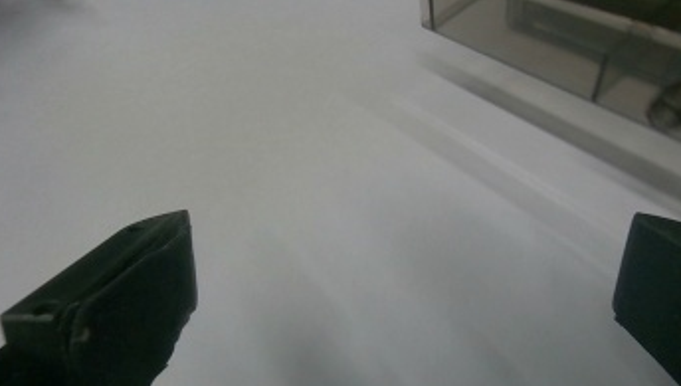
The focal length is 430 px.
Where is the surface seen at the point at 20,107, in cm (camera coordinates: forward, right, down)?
(26.2, -18.8, -5.0)

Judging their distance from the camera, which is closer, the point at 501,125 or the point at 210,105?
the point at 501,125

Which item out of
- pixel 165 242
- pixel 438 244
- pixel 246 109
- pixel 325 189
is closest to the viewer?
pixel 165 242

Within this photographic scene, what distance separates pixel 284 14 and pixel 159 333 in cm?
25.0

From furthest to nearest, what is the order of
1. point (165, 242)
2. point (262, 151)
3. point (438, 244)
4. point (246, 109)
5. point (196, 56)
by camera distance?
point (196, 56)
point (246, 109)
point (262, 151)
point (438, 244)
point (165, 242)

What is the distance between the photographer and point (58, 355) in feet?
0.185

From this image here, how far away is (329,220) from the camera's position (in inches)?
6.57

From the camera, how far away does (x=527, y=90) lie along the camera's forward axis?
0.644ft

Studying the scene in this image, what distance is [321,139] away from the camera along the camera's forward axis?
7.81 inches

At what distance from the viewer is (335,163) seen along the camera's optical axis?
0.612 feet

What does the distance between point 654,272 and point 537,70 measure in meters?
0.092

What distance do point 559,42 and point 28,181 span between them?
0.783ft

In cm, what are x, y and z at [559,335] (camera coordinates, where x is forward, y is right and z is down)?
(12.4, 6.5, 4.2)

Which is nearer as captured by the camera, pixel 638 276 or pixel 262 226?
pixel 638 276

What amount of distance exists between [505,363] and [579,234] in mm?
54

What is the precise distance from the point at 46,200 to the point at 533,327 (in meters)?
0.212

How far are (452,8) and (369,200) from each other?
0.080 m

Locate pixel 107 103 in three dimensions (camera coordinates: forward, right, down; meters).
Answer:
(0.249, -0.130, -0.050)

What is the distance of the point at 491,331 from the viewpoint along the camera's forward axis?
0.128 meters

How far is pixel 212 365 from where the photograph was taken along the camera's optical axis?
13.8 centimetres

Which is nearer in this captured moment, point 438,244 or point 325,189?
point 438,244

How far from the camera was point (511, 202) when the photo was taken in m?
0.157

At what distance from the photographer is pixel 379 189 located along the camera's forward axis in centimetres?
17.3
